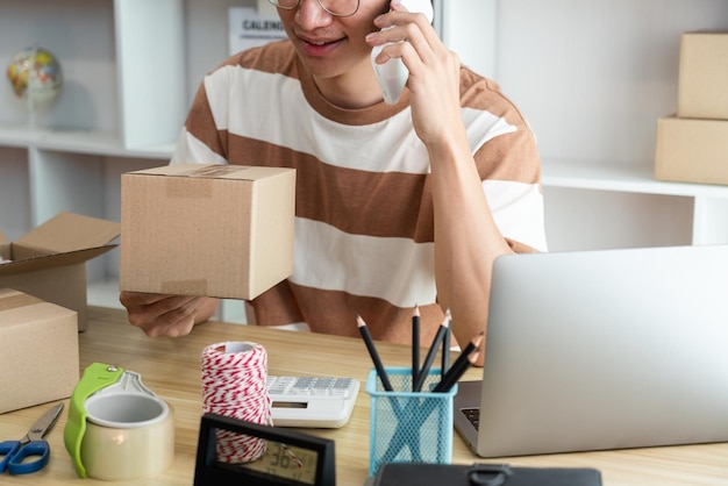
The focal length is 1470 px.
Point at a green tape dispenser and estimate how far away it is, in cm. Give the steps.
Location: (78, 408)
Opposite edges: (73, 466), (101, 363)
Size in the image = sqrt((101 - 73)^2 + (466 - 363)^2) = 107 px
Actual size: about 10.9 cm
Depth = focal length * actual size / size in the image = 1470 * 10.9 / 107 = 149.7 cm
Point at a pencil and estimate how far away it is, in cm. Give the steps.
Location: (415, 345)
Opposite edges: (413, 391), (416, 305)
Size in the image = sqrt((416 - 413)^2 + (391 - 305)^2) = 86 px
Actual size: about 8.8 cm
Depth = focal length * actual size / size in the image = 1470 * 8.8 / 86 = 150.4 cm
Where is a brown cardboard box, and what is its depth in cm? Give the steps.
Location: (206, 229)
Opposite edges: (122, 236), (292, 222)
Size in the image = sqrt((292 - 122)^2 + (236 - 222)^2) = 171 px
Actual size: about 19.0 cm
Depth = focal length * actual size / size in the image = 1470 * 19.0 / 171 = 163.3 cm
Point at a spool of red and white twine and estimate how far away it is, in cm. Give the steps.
Location: (236, 395)
Opposite edges: (232, 342), (242, 462)
Size in the image = sqrt((242 - 232)^2 + (462 - 342)^2) = 120 px
Actual size: about 12.3 cm
Depth = focal length * actual size / size in the image = 1470 * 12.3 / 120 = 150.7 cm
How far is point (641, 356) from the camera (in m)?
1.489
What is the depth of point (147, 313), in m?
1.864
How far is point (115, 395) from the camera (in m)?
1.515
